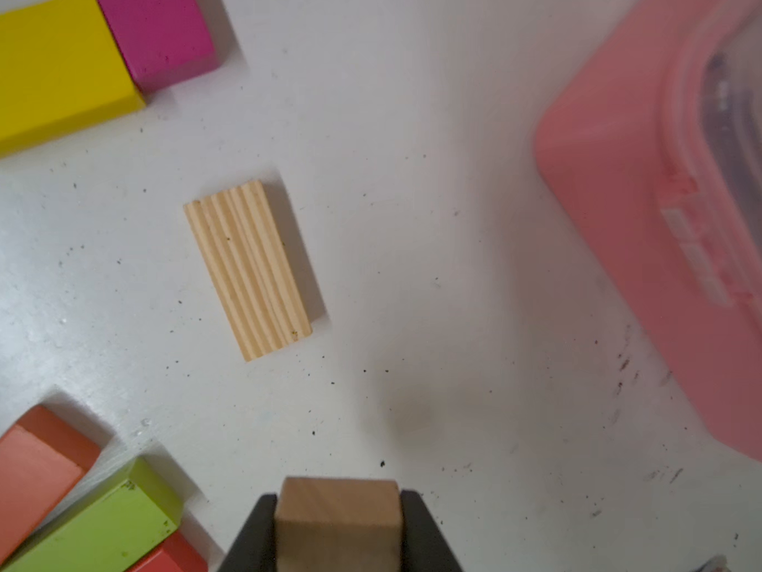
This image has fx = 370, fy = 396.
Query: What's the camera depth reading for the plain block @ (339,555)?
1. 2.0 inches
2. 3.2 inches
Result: 2.
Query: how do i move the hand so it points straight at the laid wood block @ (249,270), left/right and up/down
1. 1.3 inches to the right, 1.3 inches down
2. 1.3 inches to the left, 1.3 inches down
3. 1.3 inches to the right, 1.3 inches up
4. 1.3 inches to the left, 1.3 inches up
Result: 4.
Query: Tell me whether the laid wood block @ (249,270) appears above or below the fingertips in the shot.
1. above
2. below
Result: 1.
